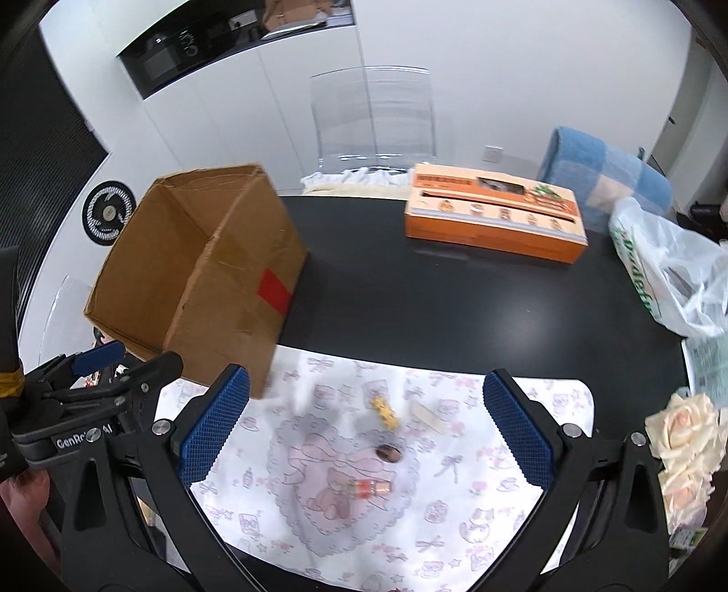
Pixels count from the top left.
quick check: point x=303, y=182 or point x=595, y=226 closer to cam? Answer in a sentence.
Of point x=303, y=182 and point x=595, y=226, nearest the camera position is point x=595, y=226.

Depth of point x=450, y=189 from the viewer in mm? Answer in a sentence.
Point x=450, y=189 sits 469 mm from the camera.

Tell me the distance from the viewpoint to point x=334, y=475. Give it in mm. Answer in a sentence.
The camera depth at point x=334, y=475 is 350 mm.

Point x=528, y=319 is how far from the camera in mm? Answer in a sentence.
Looking through the camera, point x=528, y=319 is about 414 mm away.

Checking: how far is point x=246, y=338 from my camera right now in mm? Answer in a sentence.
Seen from the camera, point x=246, y=338 lies at a depth of 364 mm.

